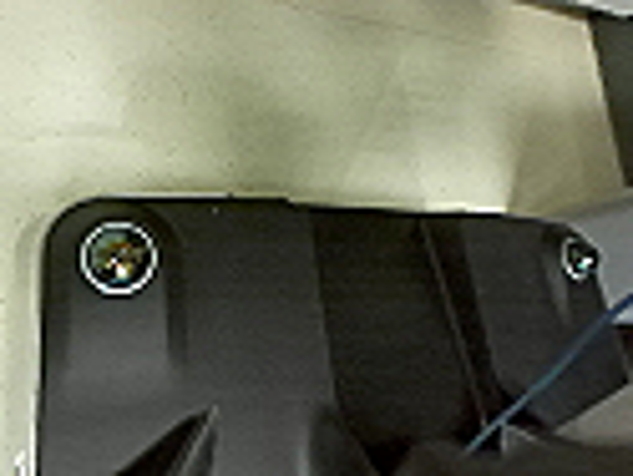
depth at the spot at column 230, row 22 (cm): 77.6
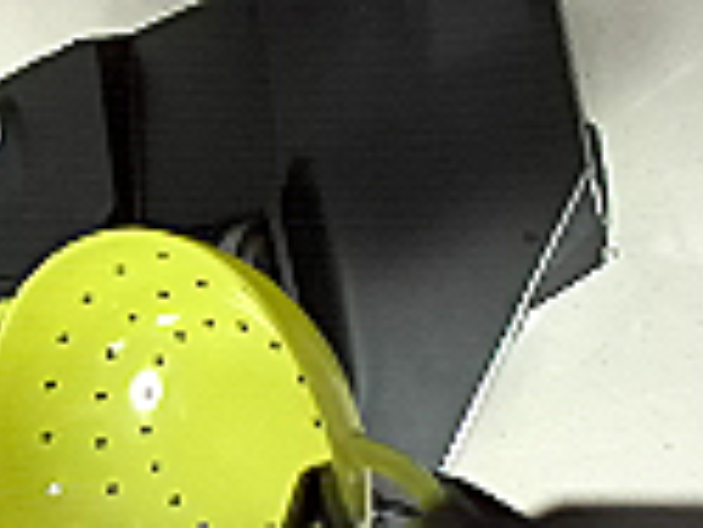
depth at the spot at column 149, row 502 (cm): 16.8
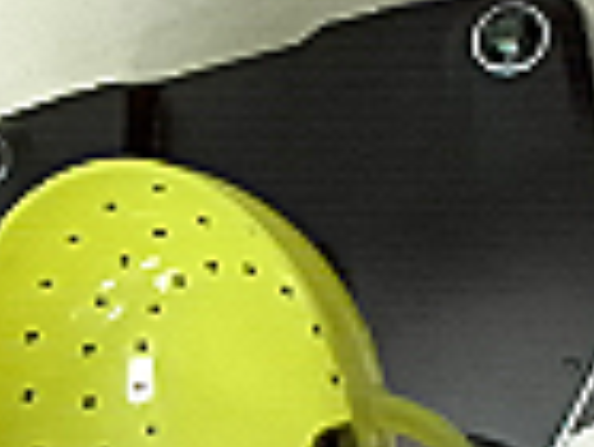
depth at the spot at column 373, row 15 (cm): 47.6
